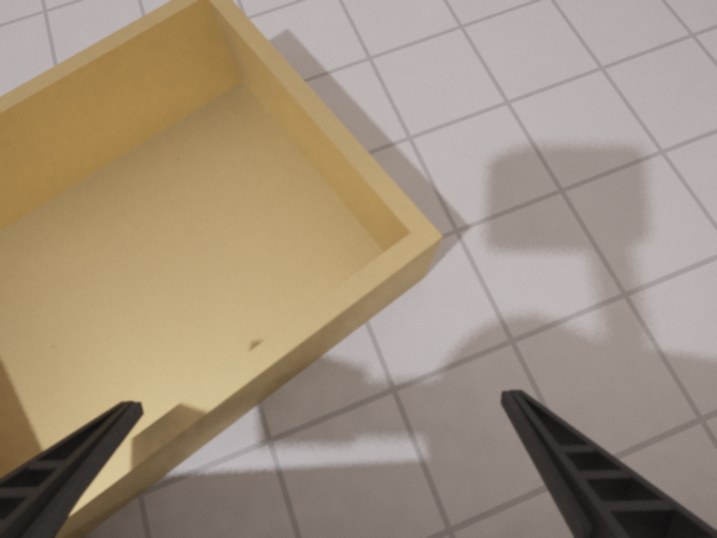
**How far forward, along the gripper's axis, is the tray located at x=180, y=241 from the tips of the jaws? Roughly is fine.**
7 cm

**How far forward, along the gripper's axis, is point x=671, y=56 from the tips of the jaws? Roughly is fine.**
12 cm

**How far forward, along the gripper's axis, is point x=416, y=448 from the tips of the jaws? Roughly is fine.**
3 cm

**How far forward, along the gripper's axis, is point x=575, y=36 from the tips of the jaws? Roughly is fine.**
13 cm

